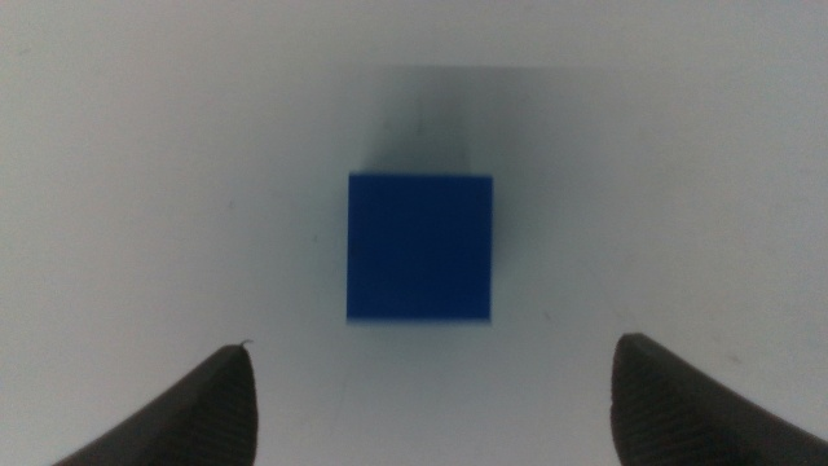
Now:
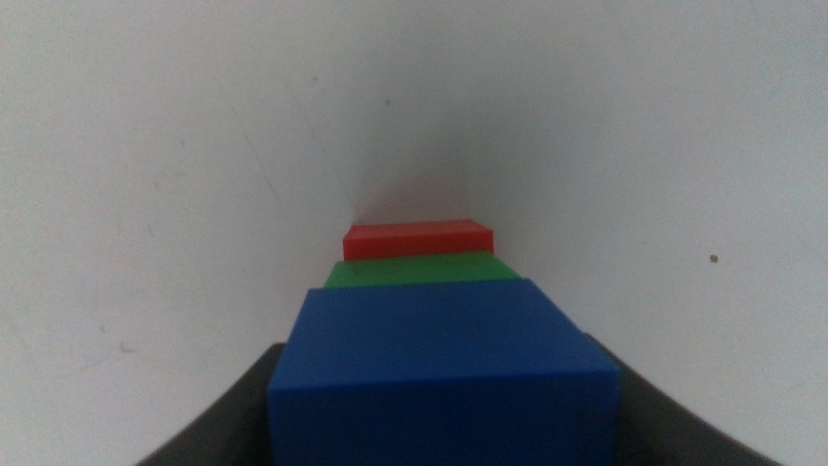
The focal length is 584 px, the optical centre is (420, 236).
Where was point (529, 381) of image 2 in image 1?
moved
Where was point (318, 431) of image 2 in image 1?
moved
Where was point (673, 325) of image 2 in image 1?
out of view
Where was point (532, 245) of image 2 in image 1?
out of view
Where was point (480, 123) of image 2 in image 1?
out of view
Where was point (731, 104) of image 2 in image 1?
out of view
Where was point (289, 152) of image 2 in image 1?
out of view
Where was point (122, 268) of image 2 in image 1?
[700, 279]
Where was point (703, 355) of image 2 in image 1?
out of view
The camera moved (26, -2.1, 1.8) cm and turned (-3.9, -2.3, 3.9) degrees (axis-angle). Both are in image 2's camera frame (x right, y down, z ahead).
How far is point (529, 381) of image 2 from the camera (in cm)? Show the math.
Same point in image 1: it moved, so can't triangulate
Depth ≈ 9.8 cm
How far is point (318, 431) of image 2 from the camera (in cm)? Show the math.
Same point in image 1: it moved, so can't triangulate
Depth ≈ 9.4 cm
